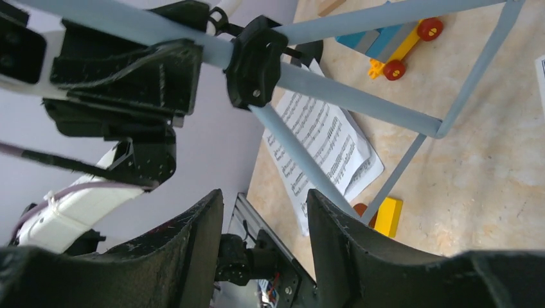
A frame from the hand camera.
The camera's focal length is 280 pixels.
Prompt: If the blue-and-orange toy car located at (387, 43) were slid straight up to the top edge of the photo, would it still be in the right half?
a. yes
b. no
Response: a.

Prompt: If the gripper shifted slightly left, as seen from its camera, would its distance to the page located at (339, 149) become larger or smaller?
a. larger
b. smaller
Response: a.

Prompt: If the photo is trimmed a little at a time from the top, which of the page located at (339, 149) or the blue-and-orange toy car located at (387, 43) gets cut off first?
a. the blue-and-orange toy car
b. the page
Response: a.

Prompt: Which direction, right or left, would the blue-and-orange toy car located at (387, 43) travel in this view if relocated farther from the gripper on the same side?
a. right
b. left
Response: a.

